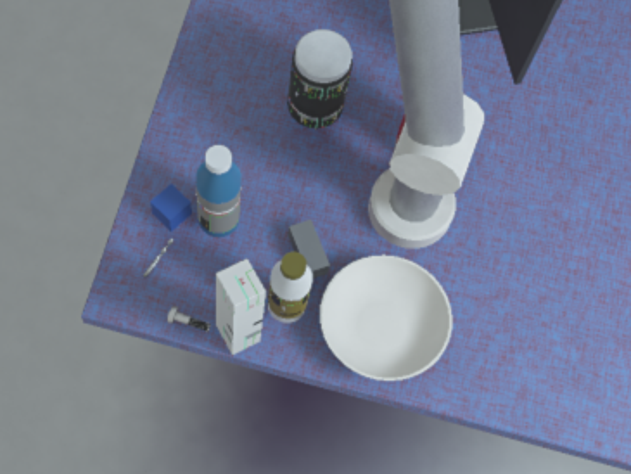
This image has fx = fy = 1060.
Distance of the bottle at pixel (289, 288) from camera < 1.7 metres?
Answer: yes
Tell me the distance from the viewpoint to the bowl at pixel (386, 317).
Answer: 1.34 metres from the camera.
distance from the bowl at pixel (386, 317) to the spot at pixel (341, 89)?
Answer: roughly 0.29 metres
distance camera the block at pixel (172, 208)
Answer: It's roughly 1.34 metres from the lens.
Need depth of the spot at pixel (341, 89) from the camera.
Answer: Around 1.36 metres.
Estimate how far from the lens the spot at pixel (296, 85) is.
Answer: 1.36 metres.
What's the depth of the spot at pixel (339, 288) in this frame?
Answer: Around 1.33 metres.
